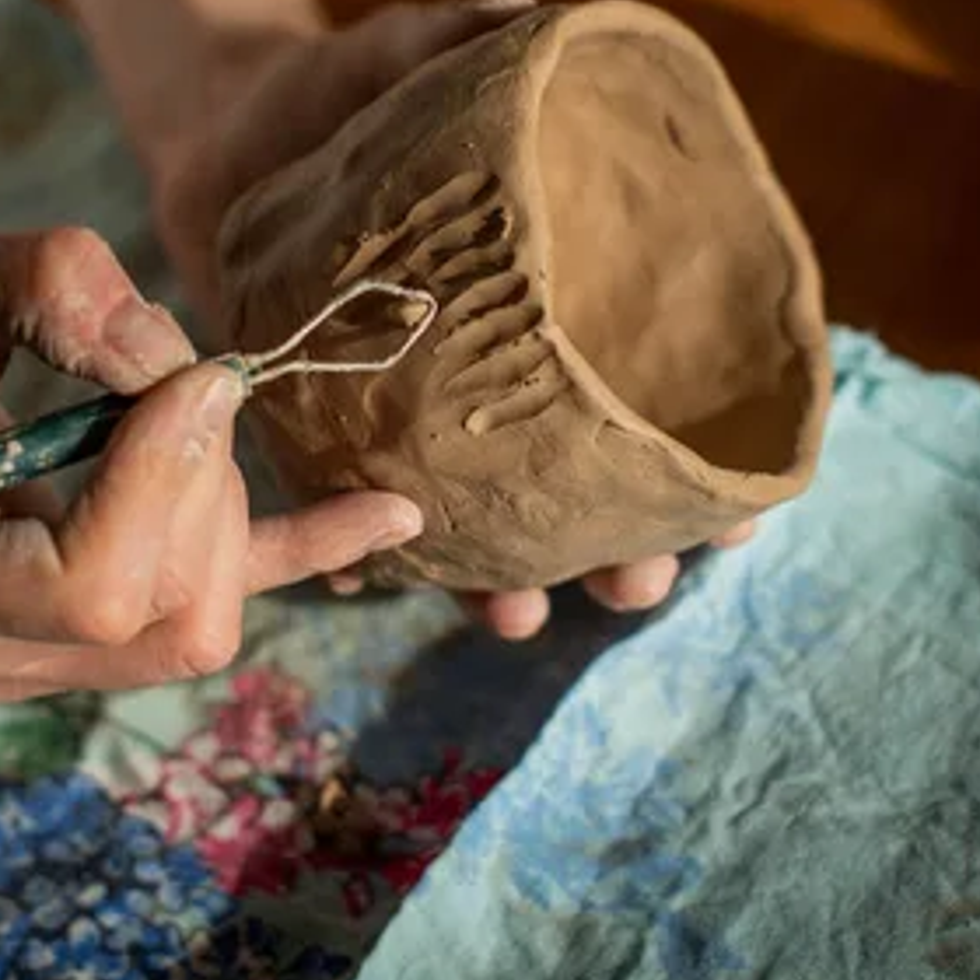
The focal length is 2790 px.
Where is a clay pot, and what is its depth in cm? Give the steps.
Position in the image: (544, 302)
Opposite edges: (222, 246), (824, 358)
Size in the image = sqrt((824 - 222)**2 + (358 - 246)**2) = 612 px
True size ~ 10.5 cm
Distance = focal length * true size / size in the image = 2790 * 10.5 / 612 = 47.9 cm
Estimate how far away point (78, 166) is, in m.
0.654
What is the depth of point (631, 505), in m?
0.461
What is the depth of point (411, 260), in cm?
45.9
